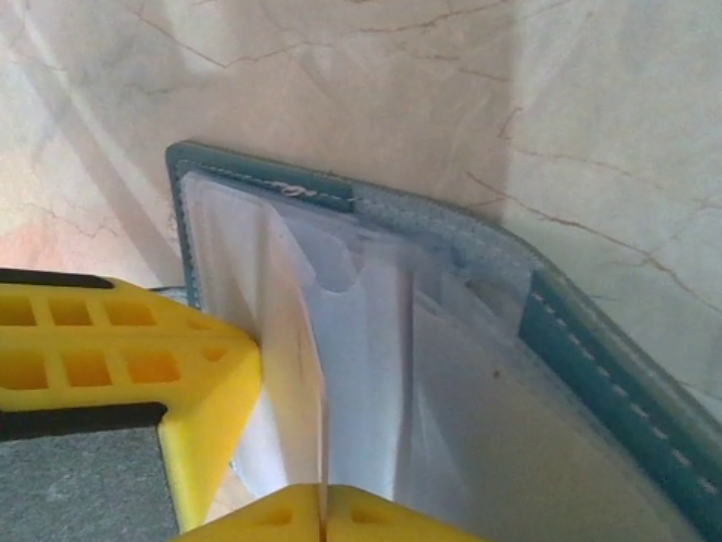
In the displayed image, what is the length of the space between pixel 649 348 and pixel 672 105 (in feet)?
0.104

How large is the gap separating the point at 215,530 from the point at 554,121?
6.8 centimetres

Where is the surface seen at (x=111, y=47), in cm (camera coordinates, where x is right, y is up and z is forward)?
(-6.2, 5.6, 14.3)

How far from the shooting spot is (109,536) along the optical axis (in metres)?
0.099

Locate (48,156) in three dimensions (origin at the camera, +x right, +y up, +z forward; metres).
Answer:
(-0.109, 0.040, 0.197)

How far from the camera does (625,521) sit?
0.259 feet

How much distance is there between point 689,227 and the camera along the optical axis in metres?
0.072

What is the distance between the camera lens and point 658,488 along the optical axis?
7.8 cm

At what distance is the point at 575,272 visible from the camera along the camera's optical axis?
8.4cm

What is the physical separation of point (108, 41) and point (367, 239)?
92 millimetres

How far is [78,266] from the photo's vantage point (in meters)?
0.219

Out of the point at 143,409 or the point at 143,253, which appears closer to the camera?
the point at 143,409

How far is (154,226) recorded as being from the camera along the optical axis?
16.3cm

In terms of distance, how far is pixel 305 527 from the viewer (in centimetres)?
7.3

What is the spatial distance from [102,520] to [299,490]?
0.131 feet

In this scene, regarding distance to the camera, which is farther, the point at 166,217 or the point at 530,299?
the point at 166,217

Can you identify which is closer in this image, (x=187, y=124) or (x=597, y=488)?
(x=597, y=488)

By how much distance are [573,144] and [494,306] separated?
26 mm

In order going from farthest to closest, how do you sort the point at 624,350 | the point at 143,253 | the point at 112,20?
the point at 143,253 → the point at 112,20 → the point at 624,350

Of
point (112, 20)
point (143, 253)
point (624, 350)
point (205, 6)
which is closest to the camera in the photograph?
point (624, 350)

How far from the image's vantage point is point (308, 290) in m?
0.112

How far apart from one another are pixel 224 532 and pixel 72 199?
0.530ft

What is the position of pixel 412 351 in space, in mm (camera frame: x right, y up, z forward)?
(9, -14, 101)
